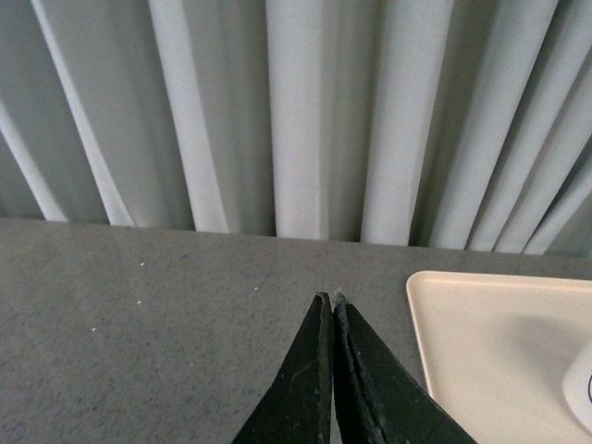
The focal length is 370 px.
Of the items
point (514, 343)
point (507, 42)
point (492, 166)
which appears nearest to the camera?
point (507, 42)

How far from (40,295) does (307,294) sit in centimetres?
33.2

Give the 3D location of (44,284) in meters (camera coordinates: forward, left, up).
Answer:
(0.472, 0.323, -0.073)

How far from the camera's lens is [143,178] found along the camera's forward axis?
53.8 cm

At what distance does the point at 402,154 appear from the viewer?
45.1 centimetres

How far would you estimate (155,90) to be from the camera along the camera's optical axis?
0.479 meters

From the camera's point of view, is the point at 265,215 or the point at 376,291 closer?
the point at 376,291

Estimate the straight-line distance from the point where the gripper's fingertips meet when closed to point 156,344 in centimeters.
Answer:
34.5

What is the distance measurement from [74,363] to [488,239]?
1.721 feet

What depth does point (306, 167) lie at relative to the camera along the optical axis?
47.7 cm

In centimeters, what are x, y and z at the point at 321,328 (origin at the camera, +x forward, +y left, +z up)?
(8.2, -0.6, -2.2)

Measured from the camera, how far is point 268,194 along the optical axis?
55.0 centimetres

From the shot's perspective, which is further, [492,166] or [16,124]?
[16,124]

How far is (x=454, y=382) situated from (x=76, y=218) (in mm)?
590

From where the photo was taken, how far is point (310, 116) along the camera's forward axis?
0.434 m

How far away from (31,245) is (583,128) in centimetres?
73.0

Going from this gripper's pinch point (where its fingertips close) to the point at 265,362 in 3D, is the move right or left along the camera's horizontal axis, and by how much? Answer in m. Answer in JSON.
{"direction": "left", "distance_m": 0.039}

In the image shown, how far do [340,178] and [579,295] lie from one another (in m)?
0.337

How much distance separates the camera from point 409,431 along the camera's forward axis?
57mm

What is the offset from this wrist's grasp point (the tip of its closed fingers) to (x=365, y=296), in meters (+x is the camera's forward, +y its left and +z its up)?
(0.356, -0.079, -0.064)

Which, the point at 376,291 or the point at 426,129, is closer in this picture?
the point at 426,129

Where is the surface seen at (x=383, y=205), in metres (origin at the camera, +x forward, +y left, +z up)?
(0.504, -0.120, 0.030)

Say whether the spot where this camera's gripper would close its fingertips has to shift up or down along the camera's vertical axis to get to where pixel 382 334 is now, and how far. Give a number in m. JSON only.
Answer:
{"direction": "down", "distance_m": 0.096}

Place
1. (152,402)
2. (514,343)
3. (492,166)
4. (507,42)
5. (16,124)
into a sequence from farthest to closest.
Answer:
(16,124), (492,166), (514,343), (507,42), (152,402)

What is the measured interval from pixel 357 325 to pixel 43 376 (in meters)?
0.398

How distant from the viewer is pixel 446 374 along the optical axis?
0.364 metres

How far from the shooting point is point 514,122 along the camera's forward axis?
16.68 inches
